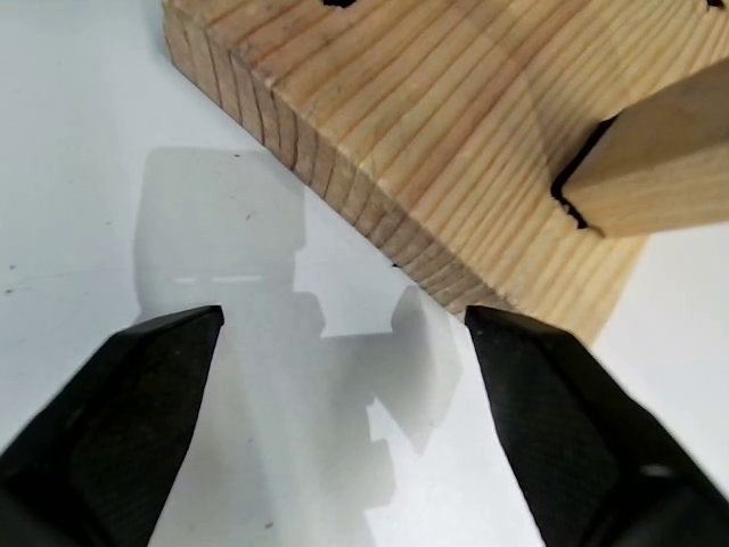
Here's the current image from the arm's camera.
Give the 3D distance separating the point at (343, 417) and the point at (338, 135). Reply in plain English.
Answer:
As the crow flies, the point at (343, 417) to the point at (338, 135) is 9.0 cm.
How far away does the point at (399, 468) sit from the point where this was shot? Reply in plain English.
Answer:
The depth at the point at (399, 468) is 11.8 cm.
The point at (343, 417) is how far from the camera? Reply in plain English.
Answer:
The distance between the lens and the point at (343, 417) is 11.7 cm.
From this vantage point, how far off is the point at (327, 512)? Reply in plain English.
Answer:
The point at (327, 512) appears at a camera distance of 10.9 cm.
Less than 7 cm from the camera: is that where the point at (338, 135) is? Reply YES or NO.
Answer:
NO
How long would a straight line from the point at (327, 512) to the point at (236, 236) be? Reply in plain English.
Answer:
Going straight from the point at (327, 512) to the point at (236, 236) covers 9.4 cm.
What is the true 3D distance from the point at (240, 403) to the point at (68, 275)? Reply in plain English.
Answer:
Going straight from the point at (240, 403) to the point at (68, 275) covers 6.4 cm.
